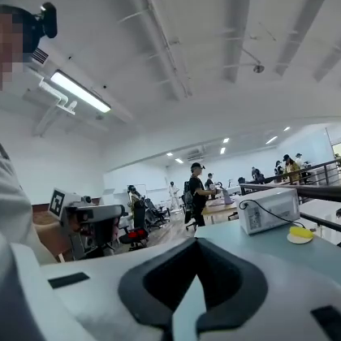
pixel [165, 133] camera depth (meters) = 2.89
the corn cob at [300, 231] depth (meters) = 0.40
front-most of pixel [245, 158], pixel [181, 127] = pixel [181, 127]
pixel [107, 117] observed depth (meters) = 3.05
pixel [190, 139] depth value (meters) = 2.68
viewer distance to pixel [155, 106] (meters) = 3.07
